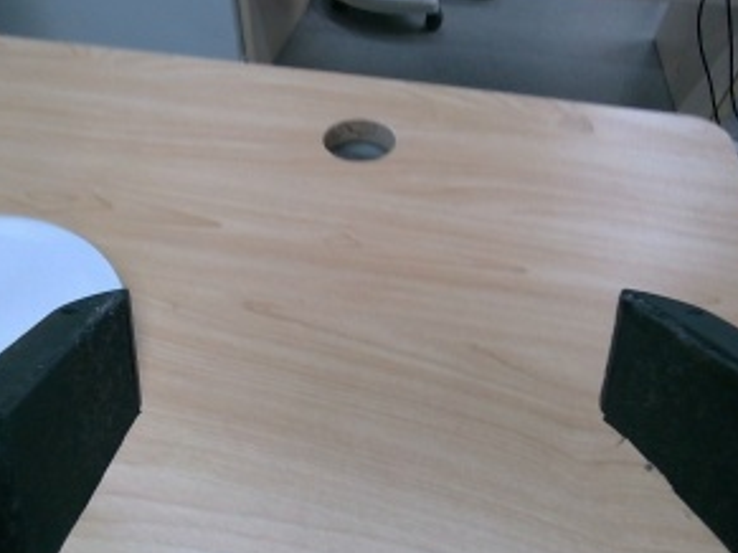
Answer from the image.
> What's the 3D distance the surface at (678, 209) to the surface at (467, 97) (millimetres)?
That's roughly 164 mm.
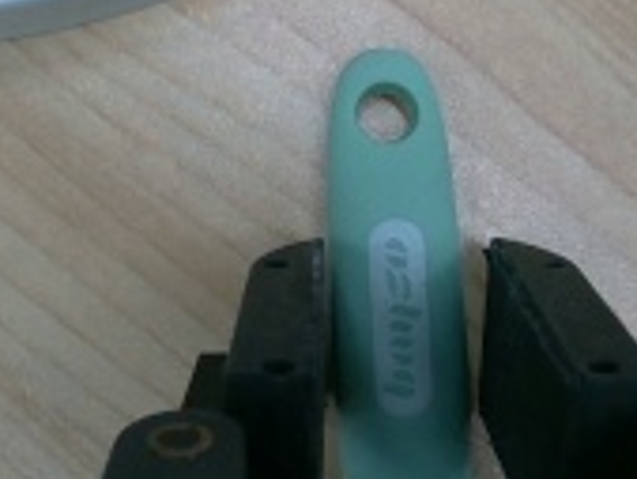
> What's the 3D distance the surface at (84, 228) to the surface at (367, 280) (millimetres)?
That's roughly 43 mm.
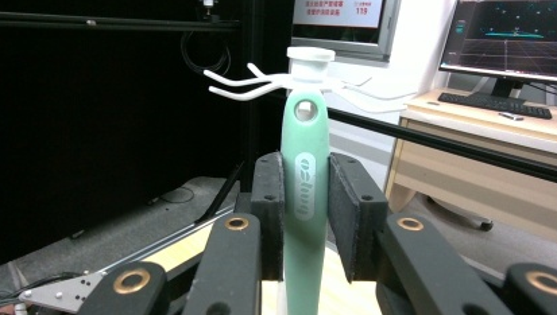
> What's the 3D distance the surface at (540, 232) to the monitor at (513, 38) (millimetres)?
That's roughly 874 mm.
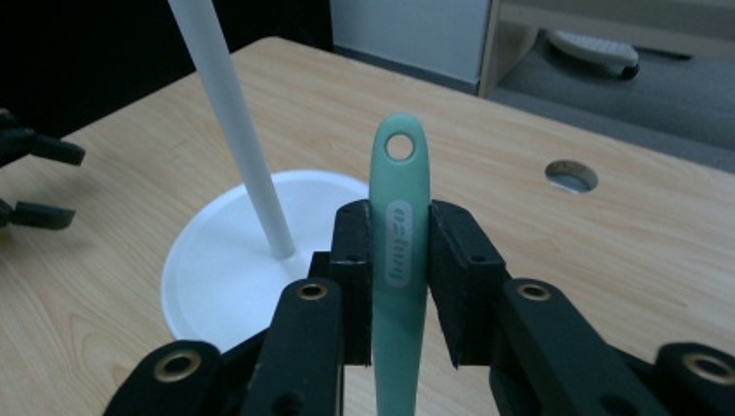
> What's the 3D distance the surface at (635, 56) to the surface at (713, 47) (millimetres)?
That's roughly 563 mm.
